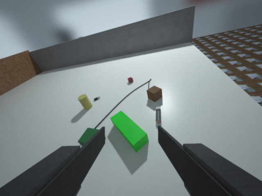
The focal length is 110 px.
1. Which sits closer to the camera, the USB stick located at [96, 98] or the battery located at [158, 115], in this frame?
The battery.
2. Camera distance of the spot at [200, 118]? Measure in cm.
34.0 centimetres.
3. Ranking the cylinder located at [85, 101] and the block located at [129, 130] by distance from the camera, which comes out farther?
The cylinder.
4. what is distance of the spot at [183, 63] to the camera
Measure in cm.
66.3 centimetres.
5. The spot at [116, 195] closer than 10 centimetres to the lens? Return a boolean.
False
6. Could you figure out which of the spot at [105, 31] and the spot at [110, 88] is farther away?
The spot at [105, 31].
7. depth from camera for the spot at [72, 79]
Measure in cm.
90.6 centimetres.
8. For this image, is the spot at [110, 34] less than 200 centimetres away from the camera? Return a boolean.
True
